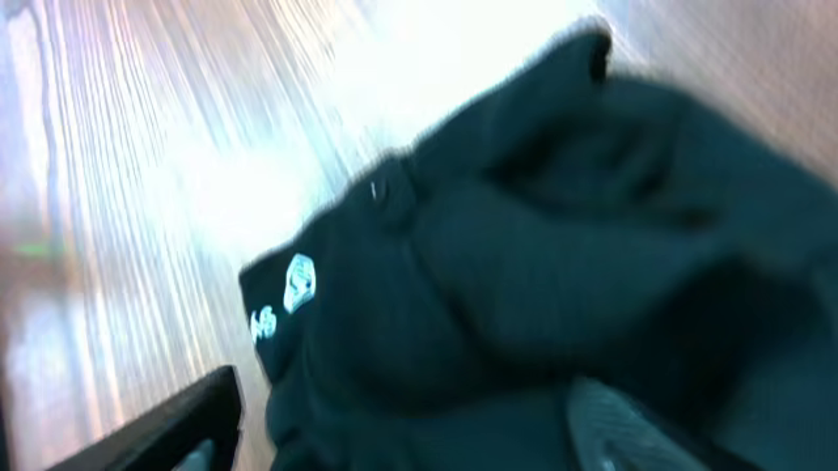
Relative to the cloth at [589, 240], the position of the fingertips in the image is lower.
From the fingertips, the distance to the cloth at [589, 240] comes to 92 millimetres.
